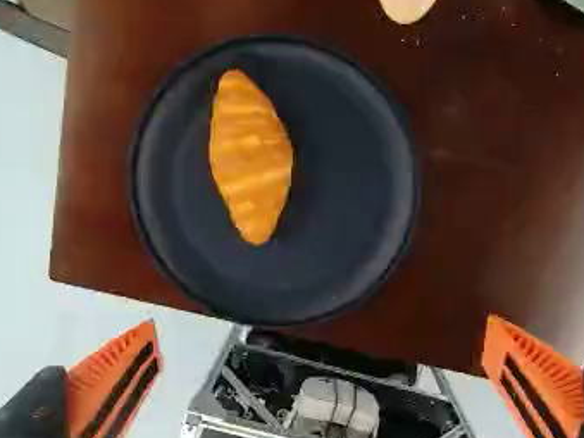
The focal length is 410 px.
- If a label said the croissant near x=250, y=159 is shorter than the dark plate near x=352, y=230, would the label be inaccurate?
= no
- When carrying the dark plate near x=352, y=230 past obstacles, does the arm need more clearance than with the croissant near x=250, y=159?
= yes
